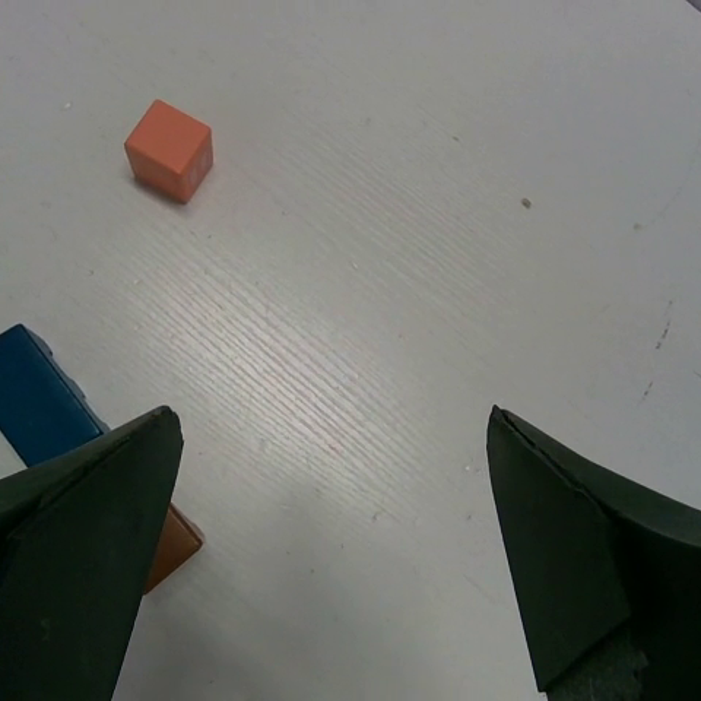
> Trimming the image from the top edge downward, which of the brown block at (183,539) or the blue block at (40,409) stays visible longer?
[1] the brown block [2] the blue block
1
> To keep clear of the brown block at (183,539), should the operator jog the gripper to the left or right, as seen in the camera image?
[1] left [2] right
2
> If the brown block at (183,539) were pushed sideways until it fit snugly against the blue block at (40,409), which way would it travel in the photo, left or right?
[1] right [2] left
2
